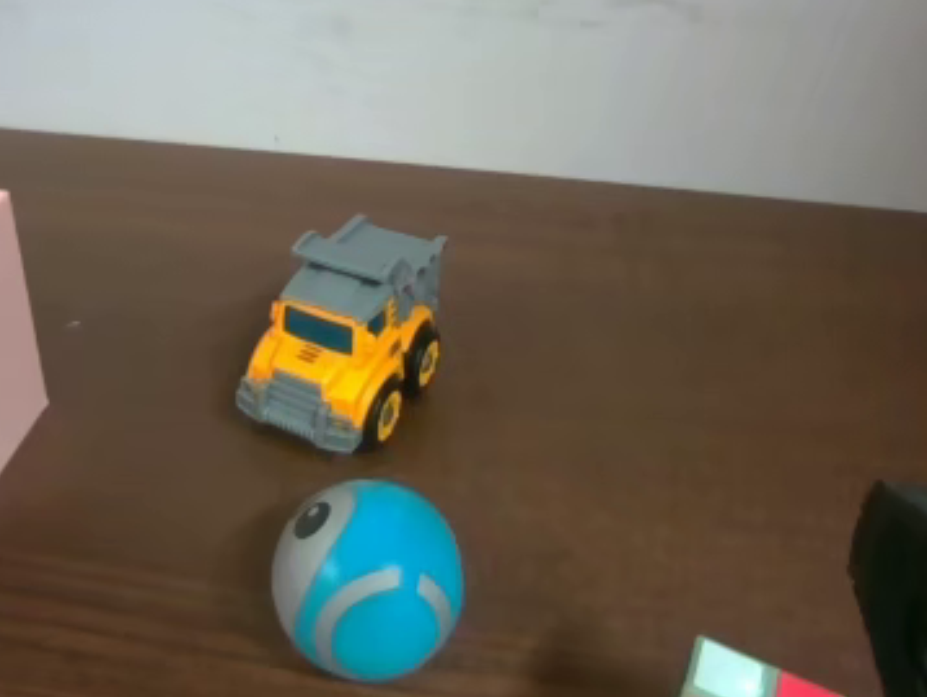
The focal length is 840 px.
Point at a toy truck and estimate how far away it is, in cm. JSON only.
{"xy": [348, 356], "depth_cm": 33.7}
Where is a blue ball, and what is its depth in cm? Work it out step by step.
Pixel: (368, 573)
Edges: (367, 480), (367, 680)
Span in pixels = 680 - 480 = 200 px
Physical span ≈ 5.6 cm
Depth = focal length · physical span / span in pixels = 840 · 5.6 / 200 = 23.5 cm
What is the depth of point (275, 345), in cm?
34.6
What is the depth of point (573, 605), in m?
0.295
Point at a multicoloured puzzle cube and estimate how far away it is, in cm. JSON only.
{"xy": [762, 690], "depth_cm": 20.7}
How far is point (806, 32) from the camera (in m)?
0.543
